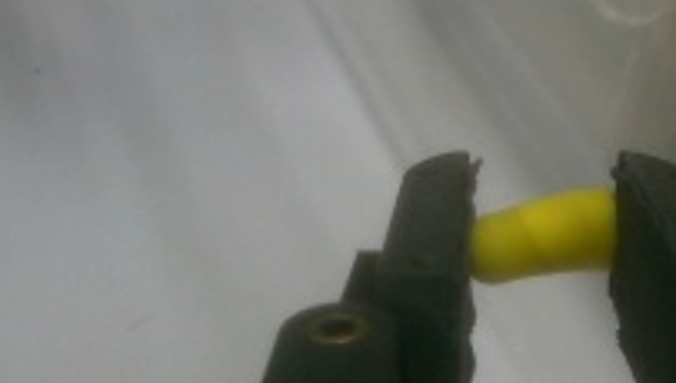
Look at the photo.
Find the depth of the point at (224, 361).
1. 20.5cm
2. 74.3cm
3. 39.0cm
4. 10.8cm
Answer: 1. 20.5cm
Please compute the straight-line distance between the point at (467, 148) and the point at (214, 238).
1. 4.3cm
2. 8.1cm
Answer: 2. 8.1cm
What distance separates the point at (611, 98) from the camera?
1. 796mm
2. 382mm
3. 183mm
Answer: 3. 183mm
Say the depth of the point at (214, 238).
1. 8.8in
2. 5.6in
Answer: 1. 8.8in
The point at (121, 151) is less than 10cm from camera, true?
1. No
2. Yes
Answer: 1. No
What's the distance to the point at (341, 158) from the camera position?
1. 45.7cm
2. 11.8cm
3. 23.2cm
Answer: 3. 23.2cm
